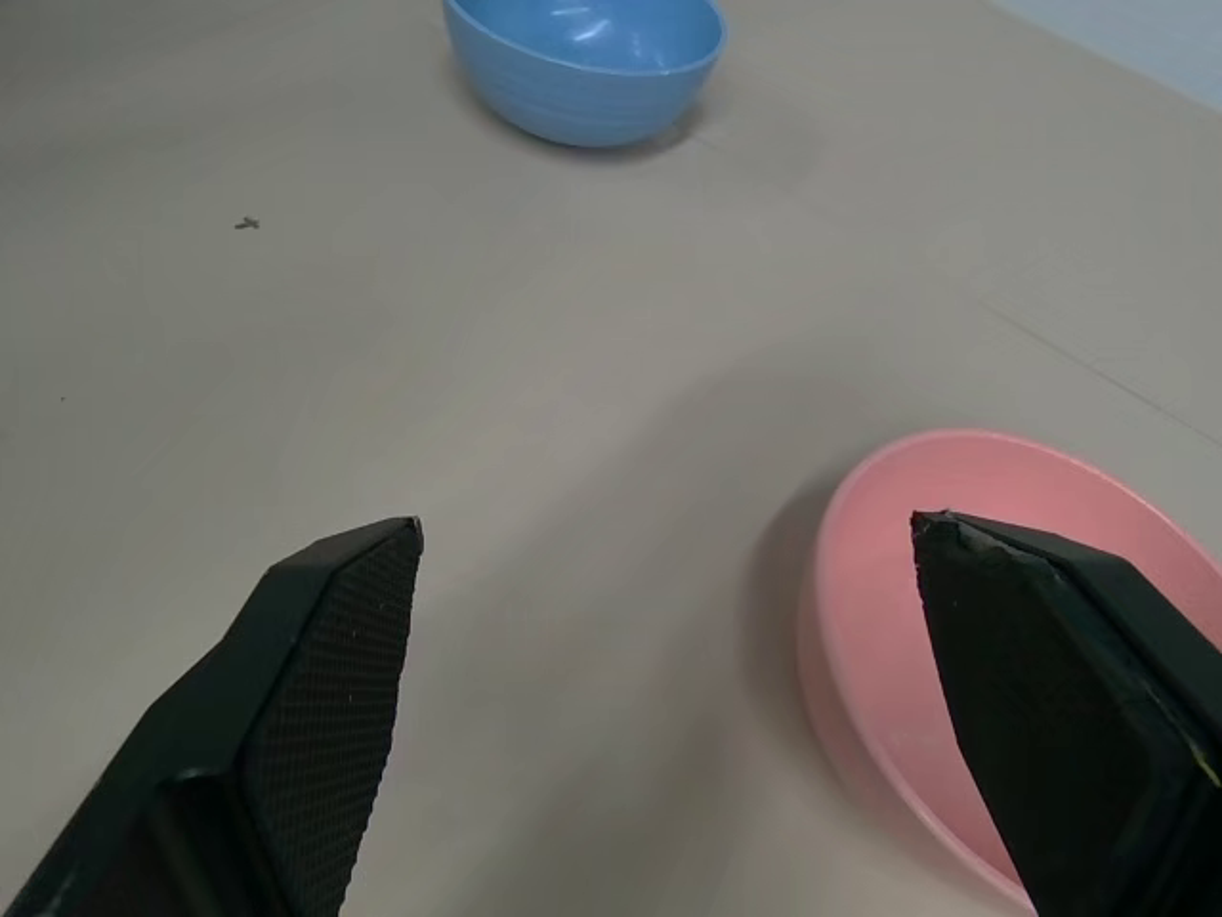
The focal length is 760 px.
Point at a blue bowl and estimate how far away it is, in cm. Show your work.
Position in the image: (608, 96)
Opposite edges: (468, 73), (707, 73)
Span in pixels = 707 - 468 = 239 px
Physical span ≈ 10.3 cm
Distance = focal length × physical span / span in pixels = 760 × 10.3 / 239 = 32.8 cm
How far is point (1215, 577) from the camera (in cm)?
21.5
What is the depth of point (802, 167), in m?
0.40
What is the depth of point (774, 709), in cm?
21.8
